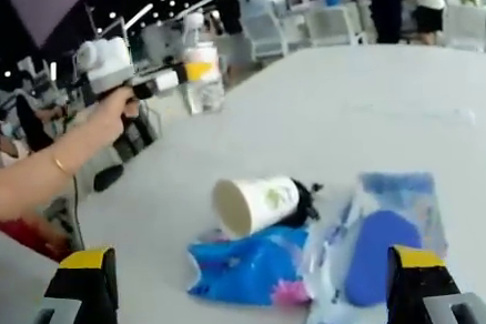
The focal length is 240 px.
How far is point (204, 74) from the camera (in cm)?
34.7
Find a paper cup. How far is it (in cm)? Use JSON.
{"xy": [249, 205], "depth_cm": 22.4}
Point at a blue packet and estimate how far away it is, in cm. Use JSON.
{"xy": [251, 270], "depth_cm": 20.0}
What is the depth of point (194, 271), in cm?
25.1
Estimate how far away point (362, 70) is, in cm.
62.0
